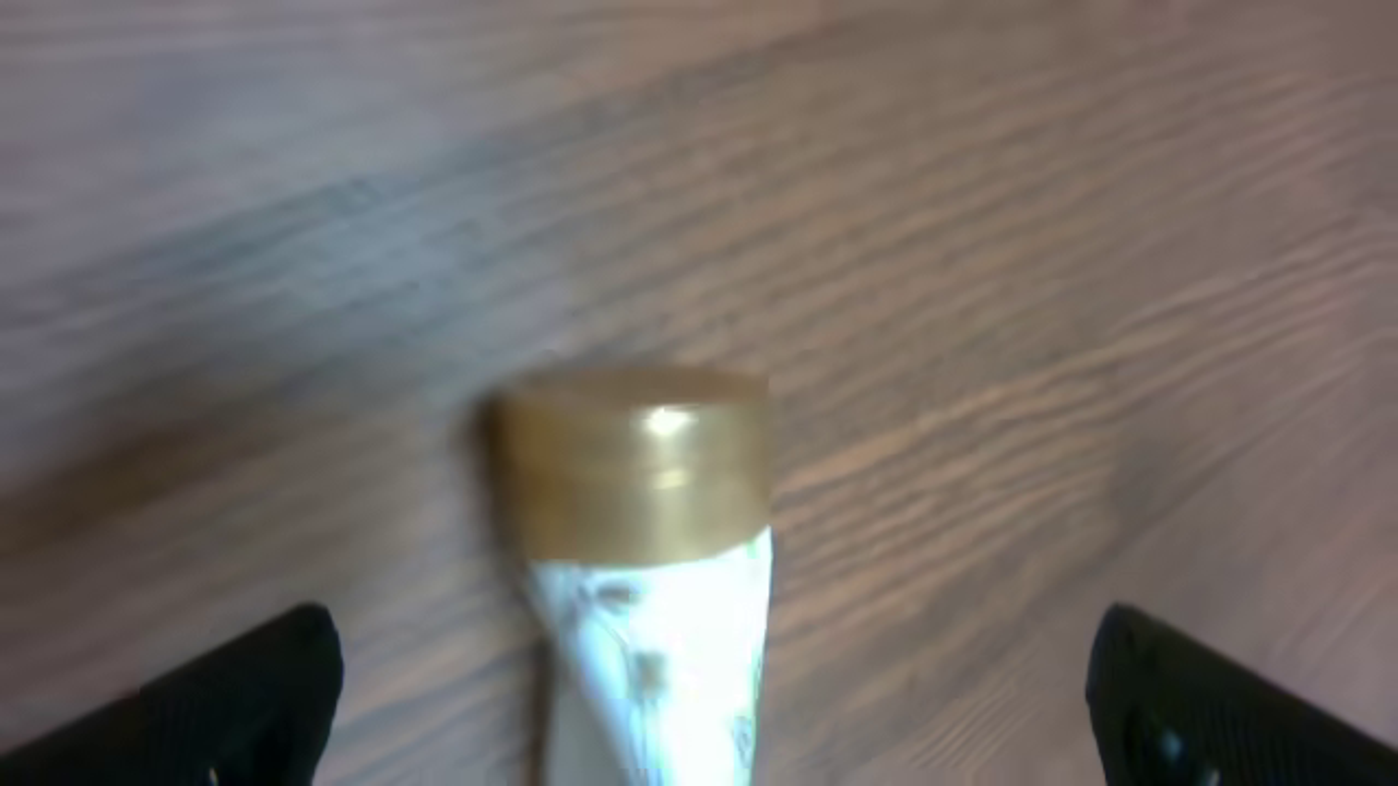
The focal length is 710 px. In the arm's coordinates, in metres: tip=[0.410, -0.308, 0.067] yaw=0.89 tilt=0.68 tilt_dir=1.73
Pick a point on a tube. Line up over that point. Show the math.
Tube: at (654, 653)
Where the gripper would land: (612, 594)
Error right in the picture ≈ 0.007 m
Error up in the picture ≈ -0.011 m
Picture right, in the arm's axes = (cos(yaw), sin(yaw)) = (cos(0.89), sin(0.89)) = (0.629, 0.777)
Picture up, in the arm's axes = (-sin(yaw), cos(yaw)) = (-0.777, 0.629)
Move = error right * picture right + error up * picture up = 0.007 * (0.629, 0.777) + (-0.011) * (-0.777, 0.629) = (0.013, -0.001) m
New position = tip + move = (0.410, -0.308) + (0.013, -0.001) = (0.423, -0.309) m
Length of the move = sqrt(0.013^2 + (-0.001)^2) = 0.013 m
Lined up to begin with (within 0.02 m)? 0.013 < 0.02, so yes
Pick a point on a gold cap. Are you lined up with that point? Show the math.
Gold cap: at (634, 457)
Where the gripper would land: (612, 594)
Error right in the picture ≈ 0.003 m
Error up in the picture ≈ 0.024 m
Picture right, in the arm's axes = (cos(yaw), sin(yaw)) = (cos(0.89), sin(0.89)) = (0.629, 0.777)
Picture up, in the arm's axes = (-sin(yaw), cos(yaw)) = (-0.777, 0.629)
Move = error right * picture right + error up * picture up = 0.003 * (0.629, 0.777) + 0.024 * (-0.777, 0.629) = (-0.017, 0.017) m
New position = tip + move = (0.410, -0.308) + (-0.017, 0.017) = (0.393, -0.291) m
Length of the move = sqrt((-0.017)^2 + 0.017^2) = 0.024 m
Lined up (within 0.02 m)? 0.024 >= 0.02, so no
